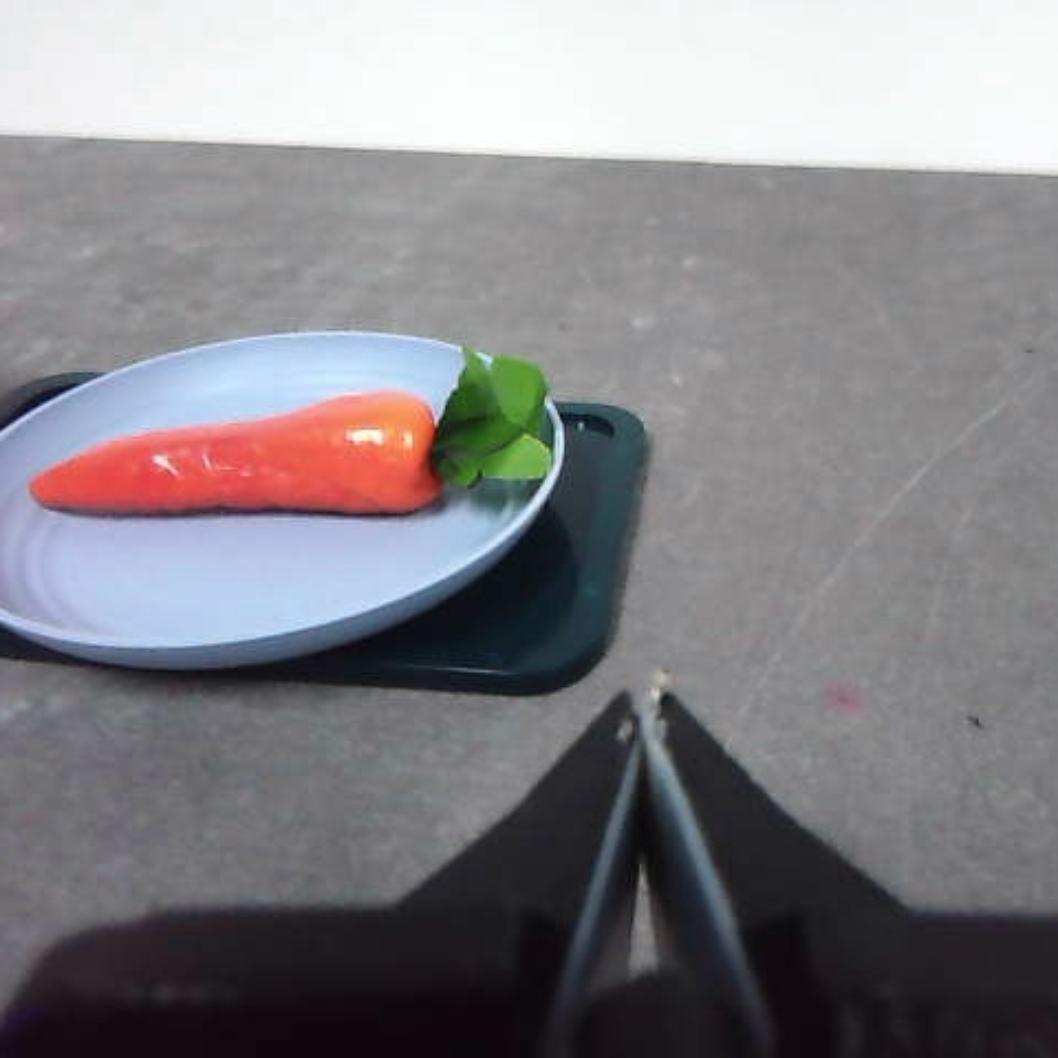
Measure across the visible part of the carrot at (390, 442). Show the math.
Actual size ≈ 15.3 cm
Opposite edges: (111, 513), (542, 405)
Apparent size = √((542 - 111)² + (513 - 405)²) = 444 px
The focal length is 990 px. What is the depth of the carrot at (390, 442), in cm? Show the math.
Depth = focal length × actual size / apparent size = 990 × 15.3 / 444 = 34.1 cm
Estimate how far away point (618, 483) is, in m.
0.372
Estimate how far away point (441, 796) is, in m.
0.266
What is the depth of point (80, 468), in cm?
33.8
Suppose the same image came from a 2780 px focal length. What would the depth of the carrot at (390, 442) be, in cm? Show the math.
Depth = focal length × actual size / apparent size = 2780 × 15.3 / 444 = 95.8 cm
